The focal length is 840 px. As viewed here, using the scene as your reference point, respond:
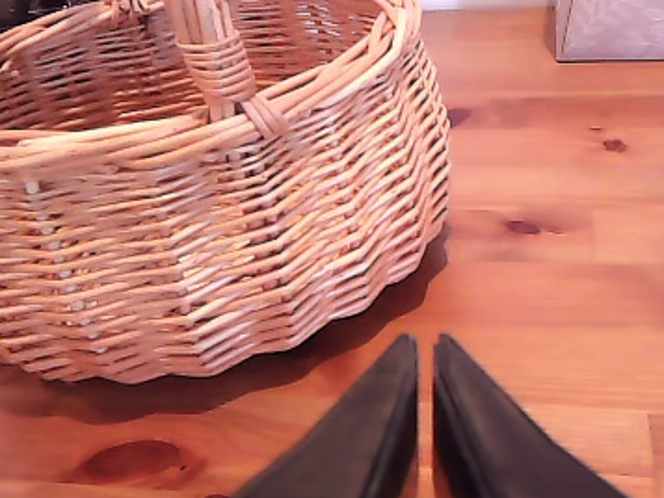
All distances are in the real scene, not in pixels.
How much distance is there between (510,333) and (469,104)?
0.227 m

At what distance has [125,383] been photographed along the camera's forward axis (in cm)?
33.1

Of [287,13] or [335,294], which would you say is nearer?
[335,294]

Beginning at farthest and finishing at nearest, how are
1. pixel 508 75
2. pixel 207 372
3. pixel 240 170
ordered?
1. pixel 508 75
2. pixel 207 372
3. pixel 240 170

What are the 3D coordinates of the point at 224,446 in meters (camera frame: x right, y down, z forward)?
(-0.038, 0.071, 0.316)

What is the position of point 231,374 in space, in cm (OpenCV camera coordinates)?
(-4.0, 5.0, 34.9)

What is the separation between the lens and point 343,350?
1.156ft

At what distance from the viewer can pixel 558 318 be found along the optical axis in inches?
13.71

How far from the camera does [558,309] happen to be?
1.161ft

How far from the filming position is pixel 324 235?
0.312 metres

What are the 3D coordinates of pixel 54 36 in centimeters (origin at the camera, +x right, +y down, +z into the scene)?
(-12.6, -9.8, 39.4)

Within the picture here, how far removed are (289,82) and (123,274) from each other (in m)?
0.086

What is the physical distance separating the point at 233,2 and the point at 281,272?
0.172 m

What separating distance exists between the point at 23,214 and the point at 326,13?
0.183m

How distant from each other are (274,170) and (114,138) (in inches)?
2.06

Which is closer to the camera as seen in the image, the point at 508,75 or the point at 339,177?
the point at 339,177

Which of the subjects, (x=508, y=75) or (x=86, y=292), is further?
(x=508, y=75)

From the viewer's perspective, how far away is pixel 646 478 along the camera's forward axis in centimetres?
27.7

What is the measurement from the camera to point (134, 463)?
0.317m

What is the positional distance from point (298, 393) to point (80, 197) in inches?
4.44

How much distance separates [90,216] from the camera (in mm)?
284

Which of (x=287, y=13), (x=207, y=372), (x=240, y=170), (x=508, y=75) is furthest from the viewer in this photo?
(x=508, y=75)

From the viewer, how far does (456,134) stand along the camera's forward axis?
19.75 inches
